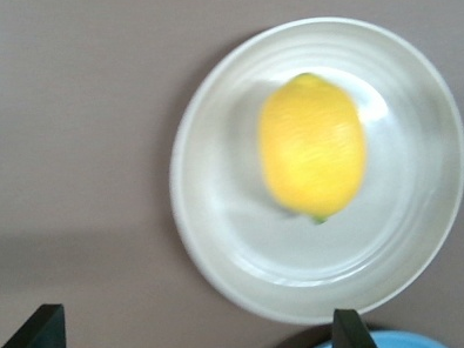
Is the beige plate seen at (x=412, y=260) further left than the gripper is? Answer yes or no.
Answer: no
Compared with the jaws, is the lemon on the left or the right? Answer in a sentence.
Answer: I'd say right.
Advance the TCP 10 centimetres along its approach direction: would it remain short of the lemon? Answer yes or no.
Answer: no
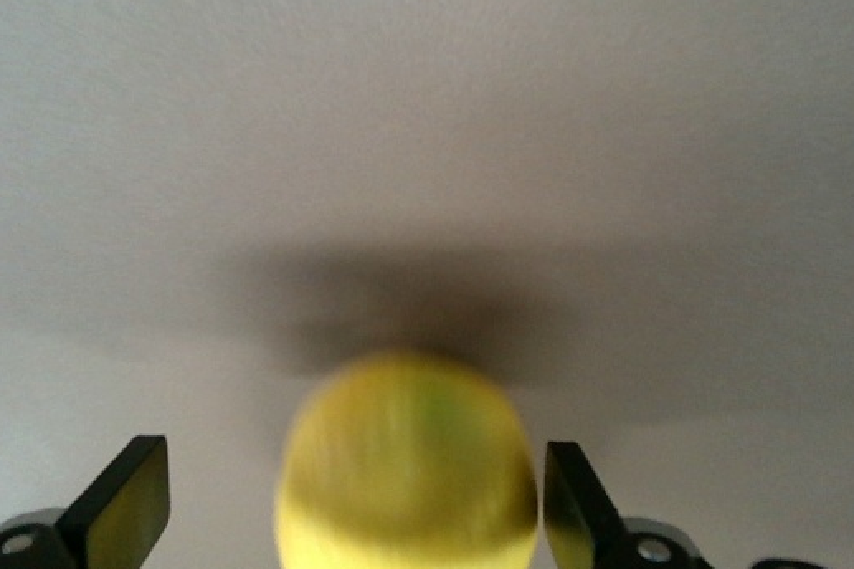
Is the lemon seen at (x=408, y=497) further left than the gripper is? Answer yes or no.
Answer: no
